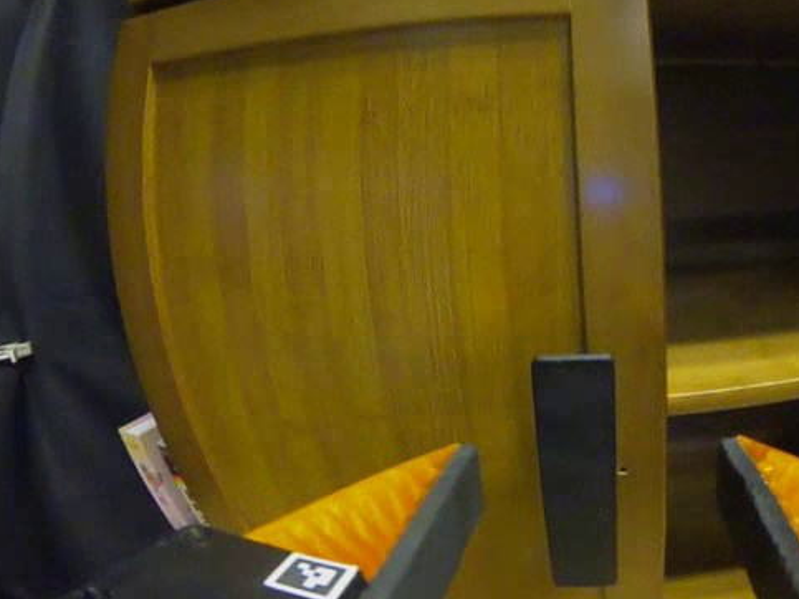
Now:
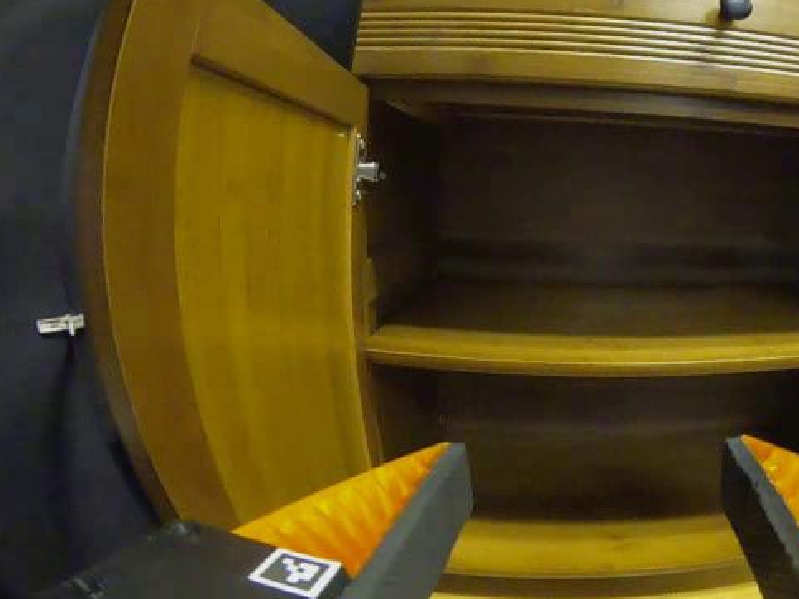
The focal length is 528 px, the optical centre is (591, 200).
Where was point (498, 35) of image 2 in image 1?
out of view
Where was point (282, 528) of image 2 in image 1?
on the gripper
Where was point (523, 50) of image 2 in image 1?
out of view
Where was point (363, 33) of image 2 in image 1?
out of view
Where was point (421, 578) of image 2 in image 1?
on the gripper
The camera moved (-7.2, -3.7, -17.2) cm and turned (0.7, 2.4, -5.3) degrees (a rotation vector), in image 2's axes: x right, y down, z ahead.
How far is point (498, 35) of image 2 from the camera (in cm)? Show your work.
Match in image 1: out of view, so can't triangulate
Estimated depth ≈ 36.2 cm
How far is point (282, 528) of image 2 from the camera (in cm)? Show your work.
Match in image 1: it moves with the camera, so can't triangulate
Estimated depth ≈ 8.1 cm
